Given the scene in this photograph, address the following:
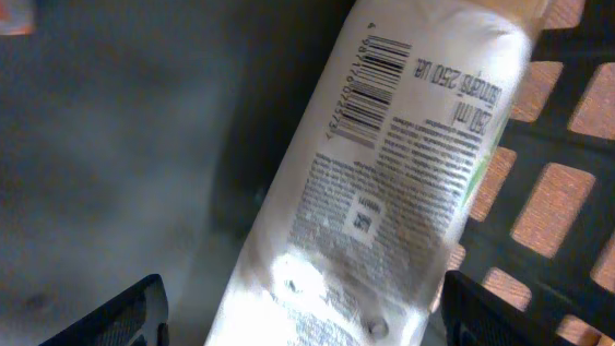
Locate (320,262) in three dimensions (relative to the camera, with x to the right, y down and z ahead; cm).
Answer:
(0.4, 2.4, 9.6)

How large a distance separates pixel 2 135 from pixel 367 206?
0.096 meters

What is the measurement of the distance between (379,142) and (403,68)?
18 mm

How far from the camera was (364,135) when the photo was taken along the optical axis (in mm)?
85

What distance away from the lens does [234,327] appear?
11.1 centimetres

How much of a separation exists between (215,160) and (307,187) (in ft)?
0.118

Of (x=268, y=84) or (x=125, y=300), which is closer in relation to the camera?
(x=125, y=300)

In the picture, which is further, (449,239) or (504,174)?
(504,174)

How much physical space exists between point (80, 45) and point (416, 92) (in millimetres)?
85

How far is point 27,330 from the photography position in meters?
0.108

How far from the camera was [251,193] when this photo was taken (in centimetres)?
12.1

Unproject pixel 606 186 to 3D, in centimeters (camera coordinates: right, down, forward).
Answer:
(7.7, 0.3, 9.1)

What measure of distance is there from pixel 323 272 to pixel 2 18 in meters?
0.095

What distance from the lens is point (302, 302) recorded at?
10.2cm

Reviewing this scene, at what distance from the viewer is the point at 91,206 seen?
104 mm

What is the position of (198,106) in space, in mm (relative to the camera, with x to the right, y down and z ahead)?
(-33, -20, 106)

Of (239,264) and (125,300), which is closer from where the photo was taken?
(125,300)

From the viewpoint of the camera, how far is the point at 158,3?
9.3cm

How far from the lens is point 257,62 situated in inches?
4.24

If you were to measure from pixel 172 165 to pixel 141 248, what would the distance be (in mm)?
29

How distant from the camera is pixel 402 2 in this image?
79 millimetres
